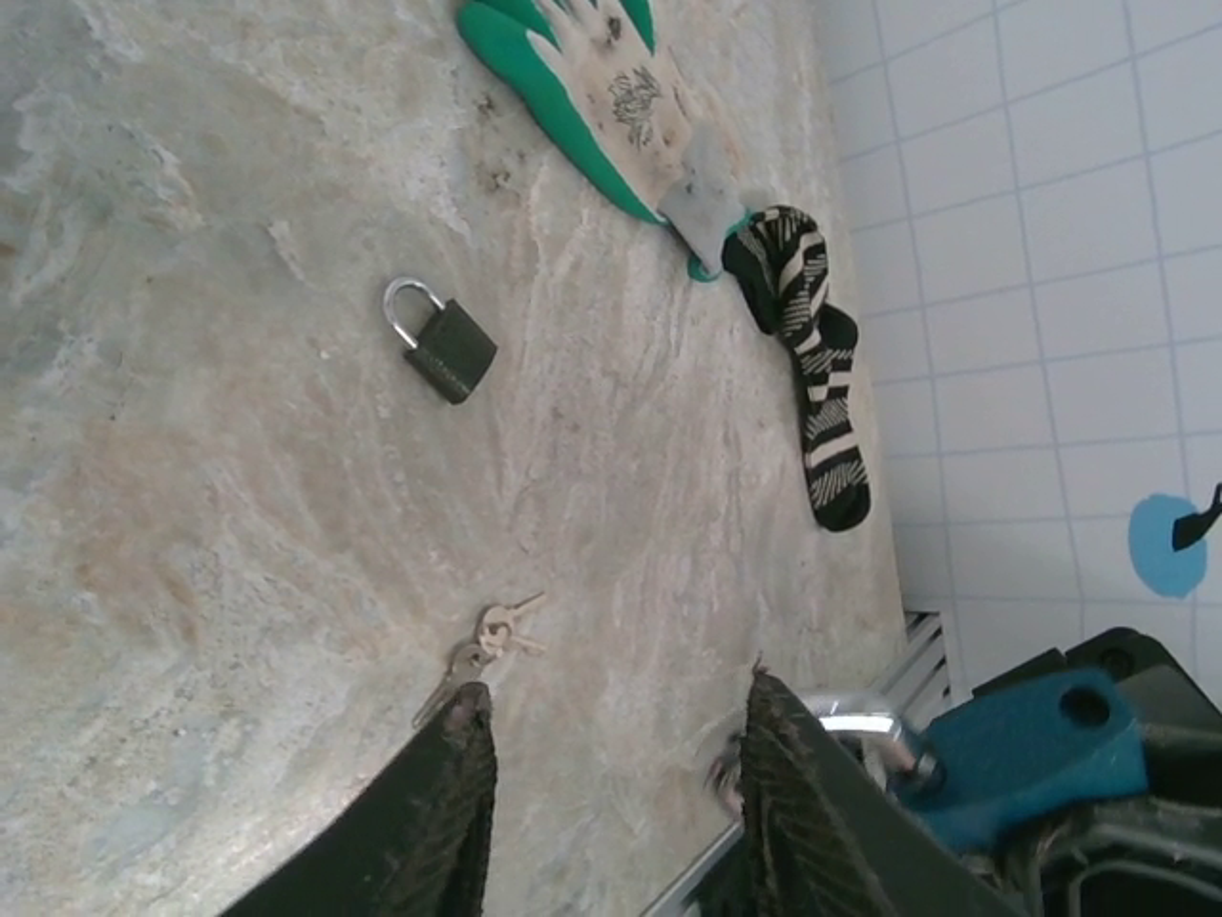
Looking at the dark padlock, would the striped sock have to come closer to the camera or go farther from it to end up there? closer
Which side of the striped sock is the key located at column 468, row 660 on in the image, left or right? left
What horizontal direction, left or right, takes the striped sock to the dark padlock in this picture? left
In the picture, does the path from the key to the striped sock go down or up? up
For reaching the dark padlock, does the key go up or down in the picture? up
From the camera's point of view, does the striped sock need to move closer or farther to get to the key? closer
